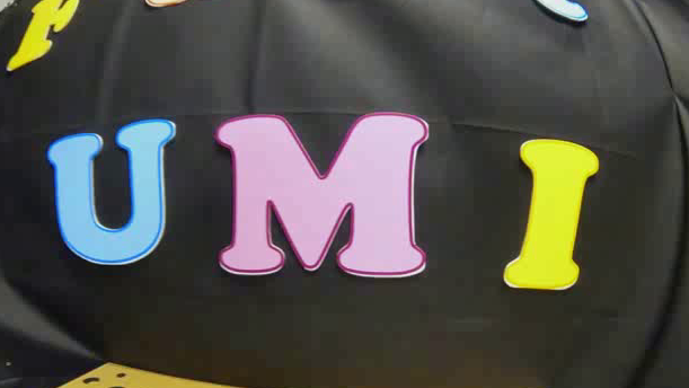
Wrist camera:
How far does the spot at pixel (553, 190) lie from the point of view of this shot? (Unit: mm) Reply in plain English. The camera is separated from the spot at pixel (553, 190) by 586 mm.
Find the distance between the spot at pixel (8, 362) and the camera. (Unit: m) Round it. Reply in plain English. The spot at pixel (8, 362) lies at roughly 0.50 m from the camera.
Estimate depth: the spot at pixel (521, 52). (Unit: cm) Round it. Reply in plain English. Seen from the camera, the spot at pixel (521, 52) lies at a depth of 58 cm.
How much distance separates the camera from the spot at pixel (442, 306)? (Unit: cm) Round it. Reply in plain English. Along the camera's viewing axis, the spot at pixel (442, 306) is 61 cm out.
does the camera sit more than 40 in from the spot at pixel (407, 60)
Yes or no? No.
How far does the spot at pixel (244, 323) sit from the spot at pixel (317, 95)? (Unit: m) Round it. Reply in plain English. Taking depth into account, the spot at pixel (317, 95) and the spot at pixel (244, 323) are 0.50 m apart.
